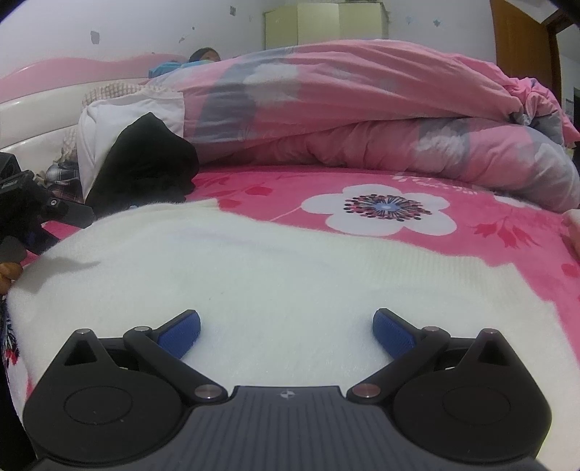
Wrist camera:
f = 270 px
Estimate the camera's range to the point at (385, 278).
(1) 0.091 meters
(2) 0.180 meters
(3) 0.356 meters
(2)
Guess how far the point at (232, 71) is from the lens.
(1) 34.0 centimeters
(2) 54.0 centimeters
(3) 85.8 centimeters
(2)
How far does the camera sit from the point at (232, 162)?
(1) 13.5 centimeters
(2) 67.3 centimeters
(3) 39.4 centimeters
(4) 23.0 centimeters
(2)
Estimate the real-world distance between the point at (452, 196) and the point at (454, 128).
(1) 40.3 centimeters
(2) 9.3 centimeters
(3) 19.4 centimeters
(3)
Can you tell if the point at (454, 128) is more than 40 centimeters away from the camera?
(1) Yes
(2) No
(1)
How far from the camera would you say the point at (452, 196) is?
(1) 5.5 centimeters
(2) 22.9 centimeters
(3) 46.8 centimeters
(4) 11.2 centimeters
(3)
